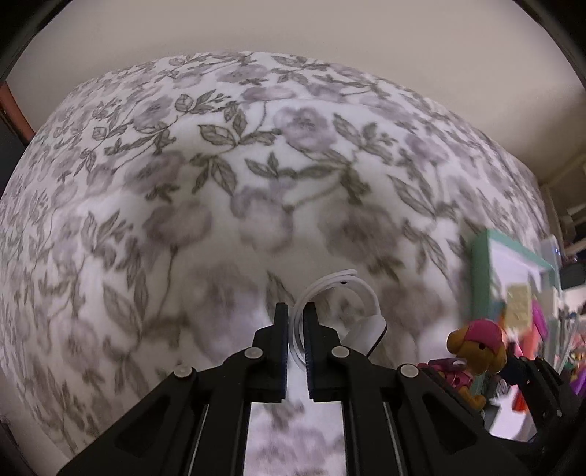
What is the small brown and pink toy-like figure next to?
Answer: The small figure is next to the open container with a green side.
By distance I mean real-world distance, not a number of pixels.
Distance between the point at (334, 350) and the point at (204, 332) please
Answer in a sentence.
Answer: The segment joining the point at (334, 350) and the point at (204, 332) has a length of 4.2 inches.
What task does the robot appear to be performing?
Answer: The robot appears to be grasping or handling a curled white strip.
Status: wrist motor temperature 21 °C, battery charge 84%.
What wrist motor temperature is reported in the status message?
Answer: The reported wrist motor temperature is 21 °C.
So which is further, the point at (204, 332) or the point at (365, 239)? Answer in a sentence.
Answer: Between the point at (204, 332) and the point at (365, 239), the object deeper in the scene is the point at (365, 239).
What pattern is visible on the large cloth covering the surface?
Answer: The cloth has a pattern of flowers and leaves in muted grey and purple tones.
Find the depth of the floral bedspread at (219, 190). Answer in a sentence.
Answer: The floral bedspread at (219, 190) is at a depth of 7.1 inches.
